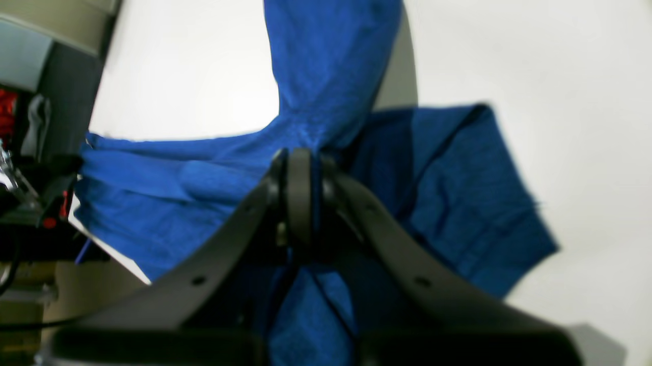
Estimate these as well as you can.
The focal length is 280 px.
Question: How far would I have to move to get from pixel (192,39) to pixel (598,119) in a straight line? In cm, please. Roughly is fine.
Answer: 46

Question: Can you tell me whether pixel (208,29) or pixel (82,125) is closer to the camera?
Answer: pixel (208,29)

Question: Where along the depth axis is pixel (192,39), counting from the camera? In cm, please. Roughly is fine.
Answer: 41

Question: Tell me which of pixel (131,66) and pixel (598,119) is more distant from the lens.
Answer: pixel (131,66)

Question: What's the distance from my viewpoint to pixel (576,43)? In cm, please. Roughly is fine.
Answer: 16

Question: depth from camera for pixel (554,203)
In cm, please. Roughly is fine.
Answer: 15

